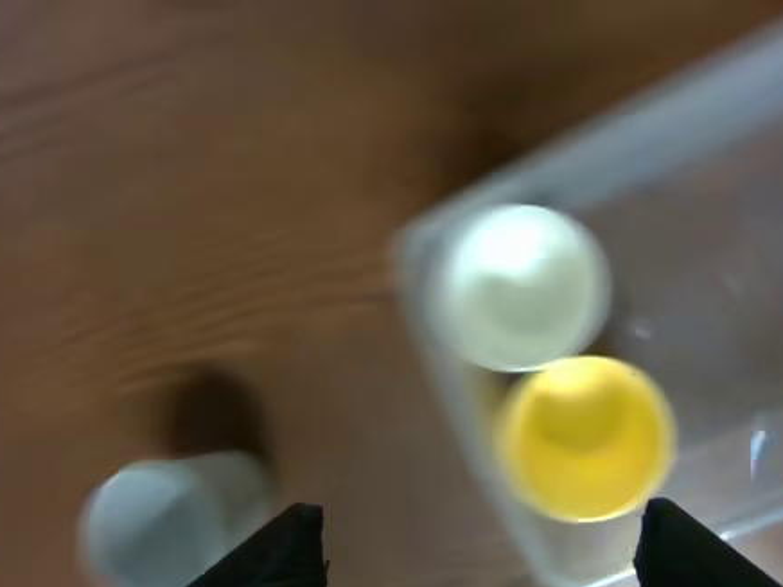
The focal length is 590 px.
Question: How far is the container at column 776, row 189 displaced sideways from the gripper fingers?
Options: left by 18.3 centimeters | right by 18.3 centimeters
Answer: right by 18.3 centimeters

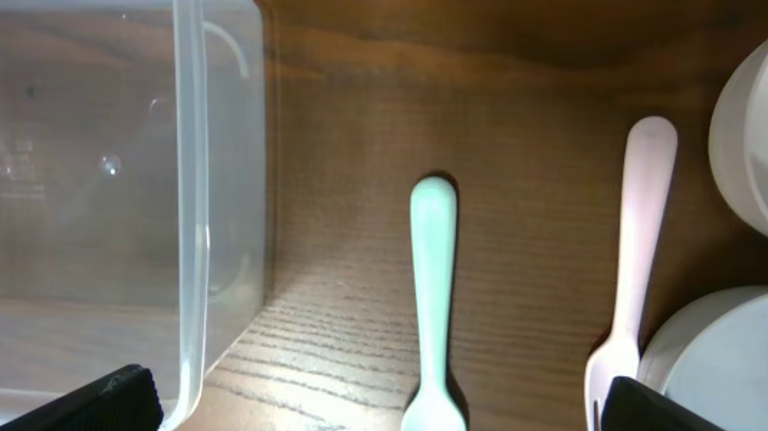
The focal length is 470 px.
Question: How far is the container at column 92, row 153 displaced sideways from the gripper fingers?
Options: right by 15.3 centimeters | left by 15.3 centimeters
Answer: left by 15.3 centimeters

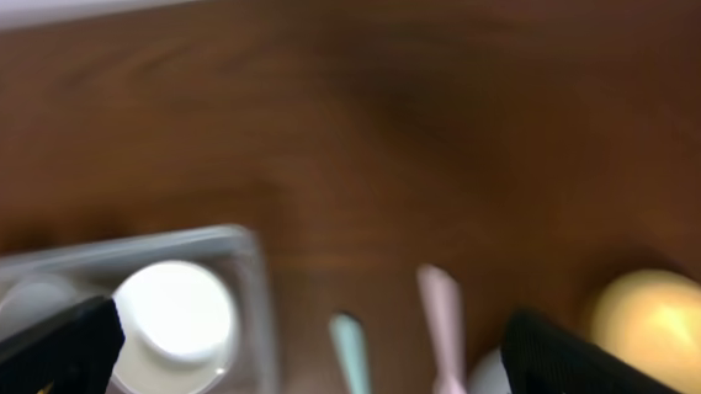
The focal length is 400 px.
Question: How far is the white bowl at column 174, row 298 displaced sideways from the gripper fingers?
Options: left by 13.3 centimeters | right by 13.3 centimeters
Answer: left by 13.3 centimeters

